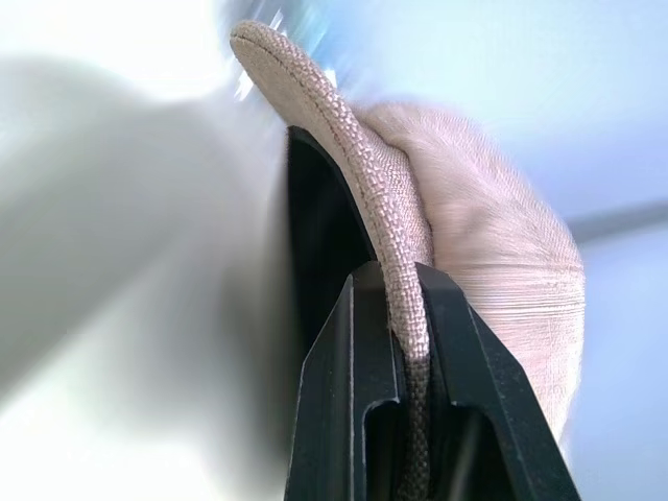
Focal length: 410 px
From this vantage point, how far off is the point at 321,380? 0.062 metres or so.
Less than 0.03 metres from the camera: is that where the point at 324,356 is? No
How far is the point at 562,235 from where the picture was taken? Roughly 0.119 metres from the viewpoint.
Taking the point at 447,290 as the closer one, how much farther is the point at 477,207? Roughly 0.037 metres farther from the camera.
Calculate the distance from the point at 562,235 to the point at 368,360. I'd say 0.087 metres.
distance the point at 321,380 and the point at 477,207 They're about 0.072 metres apart.
